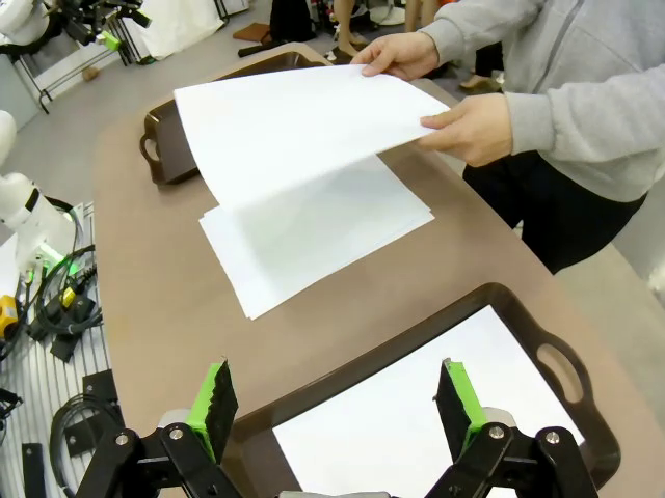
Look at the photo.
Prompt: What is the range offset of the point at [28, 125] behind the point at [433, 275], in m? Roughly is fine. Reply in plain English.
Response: I'd say 2.5 metres.

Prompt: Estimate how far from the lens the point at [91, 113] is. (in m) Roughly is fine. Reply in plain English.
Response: Depth: 2.7 metres.

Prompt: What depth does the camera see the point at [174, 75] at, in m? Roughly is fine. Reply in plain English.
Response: It's about 2.8 metres away.

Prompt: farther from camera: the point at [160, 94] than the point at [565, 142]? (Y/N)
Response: Y

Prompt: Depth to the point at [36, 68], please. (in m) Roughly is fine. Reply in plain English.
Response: 2.7 metres.

